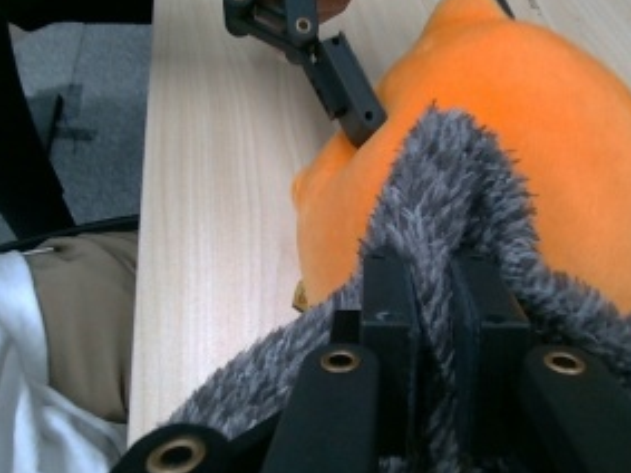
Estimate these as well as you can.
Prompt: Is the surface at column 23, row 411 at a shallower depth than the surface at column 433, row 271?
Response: no

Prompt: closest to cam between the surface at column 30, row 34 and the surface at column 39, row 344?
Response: surface at column 39, row 344

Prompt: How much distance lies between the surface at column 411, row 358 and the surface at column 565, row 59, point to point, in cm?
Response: 10.4

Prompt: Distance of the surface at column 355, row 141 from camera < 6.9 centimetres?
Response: no

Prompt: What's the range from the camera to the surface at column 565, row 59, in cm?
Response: 12.7

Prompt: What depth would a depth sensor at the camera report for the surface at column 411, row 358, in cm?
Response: 7.0

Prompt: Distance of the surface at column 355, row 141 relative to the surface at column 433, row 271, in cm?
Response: 9.0

